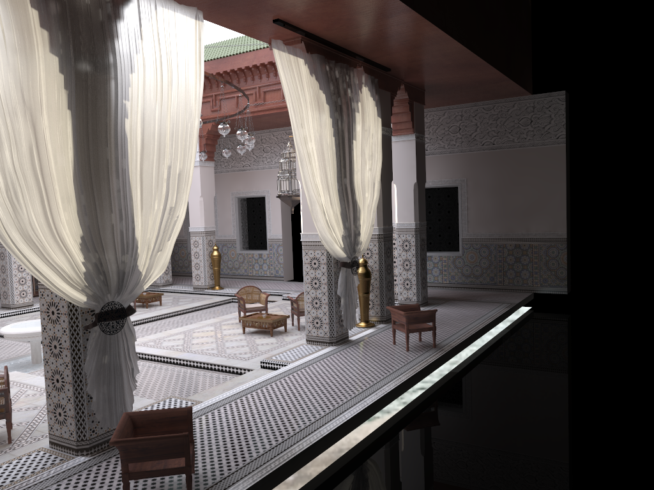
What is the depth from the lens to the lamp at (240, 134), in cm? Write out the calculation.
Opposite edges: (241, 113), (242, 155)
Actual size across the view ~ 35.8 cm
Size in pixels = sqrt((242 - 241)**2 + (155 - 113)**2) = 42 px
Focal length ~ 570 px
Depth = focal length * actual size / size in pixels = 570 * 35.8 / 42 = 485.9 cm
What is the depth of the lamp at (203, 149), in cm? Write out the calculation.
Opposite edges: (200, 125), (205, 160)
Actual size across the view ~ 33.0 cm
Size in pixels = sqrt((205 - 200)**2 + (160 - 125)**2) = 35 px
Depth = focal length * actual size / size in pixels = 570 * 33.0 / 35 = 537.4 cm
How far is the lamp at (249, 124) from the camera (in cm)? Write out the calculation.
Opposite edges: (249, 103), (247, 150)
Actual size across the view ~ 34.7 cm
Size in pixels = sqrt((249 - 247)**2 + (150 - 103)**2) = 47 px
Depth = focal length * actual size / size in pixels = 570 * 34.7 / 47 = 420.8 cm
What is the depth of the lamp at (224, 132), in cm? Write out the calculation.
Opposite edges: (222, 121), (228, 157)
Actual size across the view ~ 32.6 cm
Size in pixels = sqrt((228 - 222)**2 + (157 - 121)**2) = 36 px
Depth = focal length * actual size / size in pixels = 570 * 32.6 / 36 = 516.2 cm
